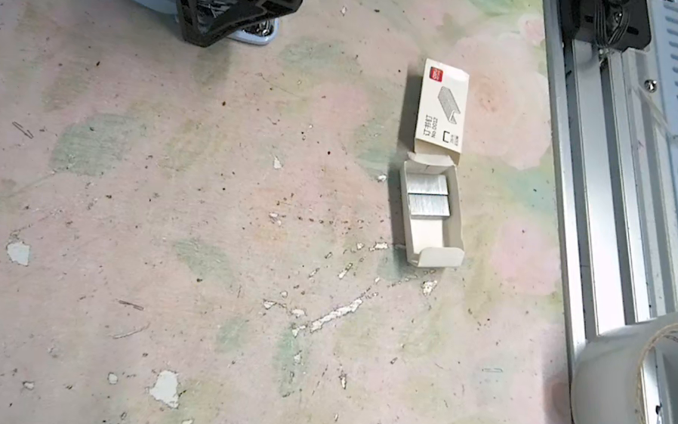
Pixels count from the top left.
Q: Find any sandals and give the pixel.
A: not found
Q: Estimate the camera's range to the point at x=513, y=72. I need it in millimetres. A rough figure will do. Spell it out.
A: three hundred sixty-one millimetres
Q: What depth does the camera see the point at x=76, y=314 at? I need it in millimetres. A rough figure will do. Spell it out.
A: two hundred forty-three millimetres
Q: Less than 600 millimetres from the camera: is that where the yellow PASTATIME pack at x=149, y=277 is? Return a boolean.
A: no yellow PASTATIME pack in view
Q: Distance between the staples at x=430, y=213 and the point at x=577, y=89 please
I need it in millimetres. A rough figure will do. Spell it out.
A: one hundred fifty-eight millimetres
